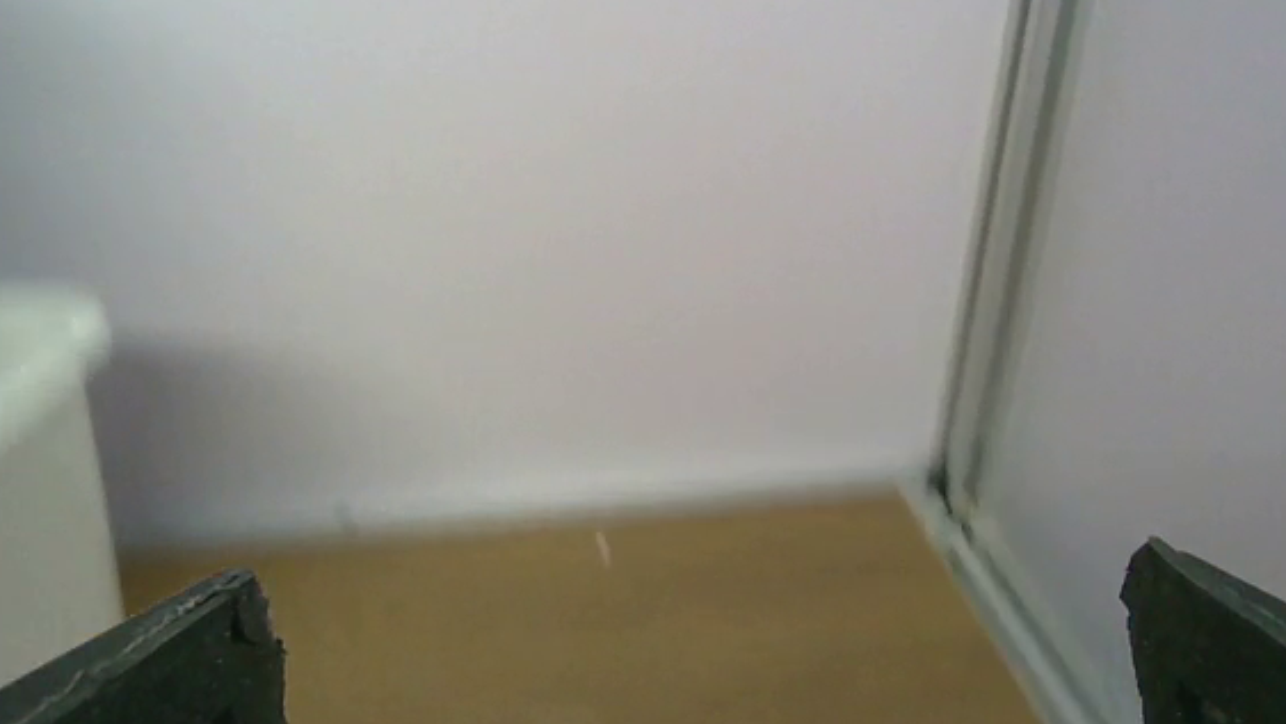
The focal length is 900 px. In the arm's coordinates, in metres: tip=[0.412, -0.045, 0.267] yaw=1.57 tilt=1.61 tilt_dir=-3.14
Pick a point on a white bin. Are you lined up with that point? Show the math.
White bin: pixel (39, 542)
Going straight down, the gripper lands: below the picture
Gap right in the picture ≈ -0.230 m
Gap up in the picture ≈ 0.178 m
Picture right, in the arm's axes = (cos(yaw), sin(yaw)) = (cos(1.57), sin(1.57)) = (0.001, 1.000)
Picture up, in the arm's axes = (-sin(yaw), cos(yaw)) = (-1.000, 0.001)
Move = gap right * picture right + gap up * picture up = -0.230 * (0.001, 1.000) + 0.178 * (-1.000, 0.001) = (-0.178, -0.230) m
New position = tip + move = (0.412, -0.045) + (-0.178, -0.230) = (0.234, -0.275) m
Length of the move = sqrt((-0.178)^2 + (-0.230)^2) = 0.291 m
Lined up (within 0.02 m)? 0.291 >= 0.02, so no
